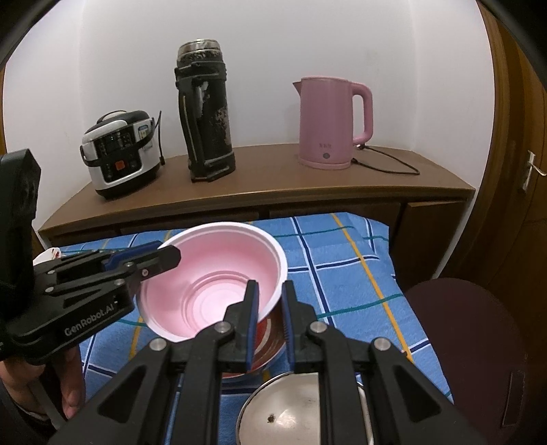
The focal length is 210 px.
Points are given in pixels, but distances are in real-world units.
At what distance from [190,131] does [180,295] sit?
1.105 ft

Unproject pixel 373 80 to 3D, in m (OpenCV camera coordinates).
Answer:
(0.407, -0.589, 0.562)

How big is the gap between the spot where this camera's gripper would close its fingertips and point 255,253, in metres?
0.05

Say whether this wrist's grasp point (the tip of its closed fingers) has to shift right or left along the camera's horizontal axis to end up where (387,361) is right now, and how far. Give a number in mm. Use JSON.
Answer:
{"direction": "right", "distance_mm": 42}

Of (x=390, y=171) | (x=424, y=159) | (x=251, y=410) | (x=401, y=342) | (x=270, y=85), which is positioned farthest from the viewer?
(x=424, y=159)

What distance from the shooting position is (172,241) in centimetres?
17.4

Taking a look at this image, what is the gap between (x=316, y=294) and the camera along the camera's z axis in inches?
9.97

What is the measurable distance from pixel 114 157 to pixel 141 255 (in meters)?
0.41

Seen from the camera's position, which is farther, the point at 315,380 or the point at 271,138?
the point at 271,138

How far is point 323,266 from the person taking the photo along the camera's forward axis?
29.1 cm

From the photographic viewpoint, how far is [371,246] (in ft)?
1.17

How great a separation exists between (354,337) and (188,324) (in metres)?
0.17

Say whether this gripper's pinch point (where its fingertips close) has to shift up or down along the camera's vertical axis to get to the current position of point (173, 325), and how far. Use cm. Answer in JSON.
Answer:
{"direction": "down", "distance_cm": 3.6}

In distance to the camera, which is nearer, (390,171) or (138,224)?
(138,224)

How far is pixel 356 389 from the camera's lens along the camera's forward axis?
0.05 m

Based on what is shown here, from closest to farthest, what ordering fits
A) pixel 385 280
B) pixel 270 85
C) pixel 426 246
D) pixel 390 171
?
pixel 385 280 < pixel 390 171 < pixel 426 246 < pixel 270 85

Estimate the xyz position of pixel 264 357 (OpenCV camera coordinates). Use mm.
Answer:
(-2, 90, 134)

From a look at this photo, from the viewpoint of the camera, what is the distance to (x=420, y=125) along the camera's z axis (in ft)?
2.06

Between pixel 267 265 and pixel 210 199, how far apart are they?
261mm

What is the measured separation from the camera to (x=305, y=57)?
1.705 ft

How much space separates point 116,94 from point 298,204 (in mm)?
785

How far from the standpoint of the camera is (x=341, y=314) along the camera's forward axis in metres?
0.23

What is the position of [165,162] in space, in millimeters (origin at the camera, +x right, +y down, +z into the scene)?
(-352, -249, 638)

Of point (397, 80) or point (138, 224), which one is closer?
point (138, 224)

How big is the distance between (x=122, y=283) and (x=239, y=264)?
0.11 metres

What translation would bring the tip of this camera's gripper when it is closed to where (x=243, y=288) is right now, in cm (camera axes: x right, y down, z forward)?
(-2.2, 1.2, 5.4)

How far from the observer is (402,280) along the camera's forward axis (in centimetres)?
60.6
